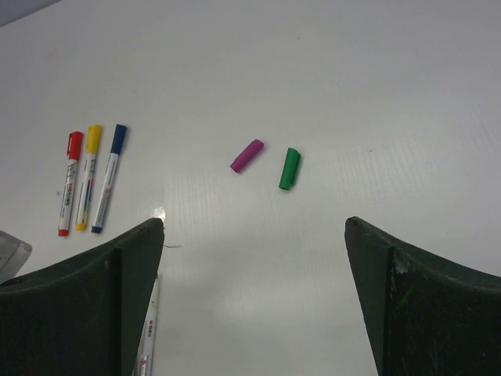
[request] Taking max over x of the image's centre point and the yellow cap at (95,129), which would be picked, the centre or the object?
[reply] The centre.
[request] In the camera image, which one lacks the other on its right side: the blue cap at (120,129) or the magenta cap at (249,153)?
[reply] The magenta cap.
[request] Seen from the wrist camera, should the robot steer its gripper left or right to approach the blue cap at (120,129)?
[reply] Left.
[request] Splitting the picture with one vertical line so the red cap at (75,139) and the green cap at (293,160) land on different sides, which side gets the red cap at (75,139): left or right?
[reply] Left.
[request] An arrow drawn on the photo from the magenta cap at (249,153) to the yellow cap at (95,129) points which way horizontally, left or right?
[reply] Left.
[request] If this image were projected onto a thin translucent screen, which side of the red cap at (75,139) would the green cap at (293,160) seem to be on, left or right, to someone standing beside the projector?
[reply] Right.
